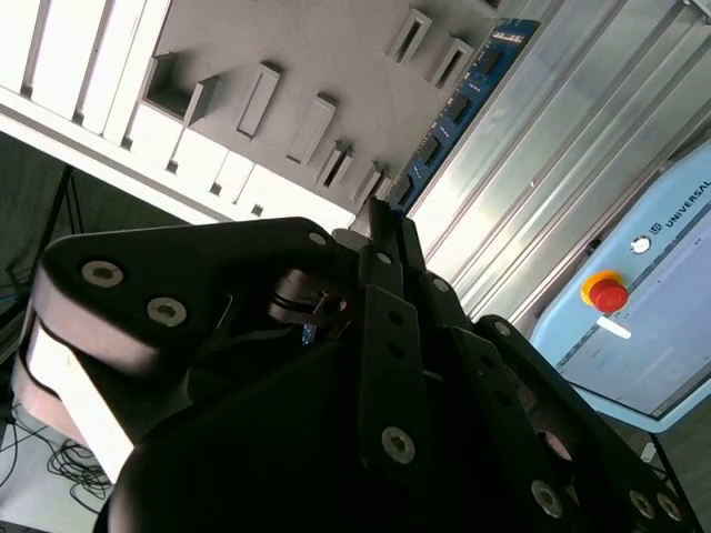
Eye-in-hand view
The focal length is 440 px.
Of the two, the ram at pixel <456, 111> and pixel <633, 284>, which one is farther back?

pixel <633, 284>

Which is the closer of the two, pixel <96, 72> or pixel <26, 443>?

pixel <96, 72>

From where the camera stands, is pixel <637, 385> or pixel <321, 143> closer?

pixel <321, 143>

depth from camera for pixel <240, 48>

around 32.2 cm

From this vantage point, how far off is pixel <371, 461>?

around 6.1 cm

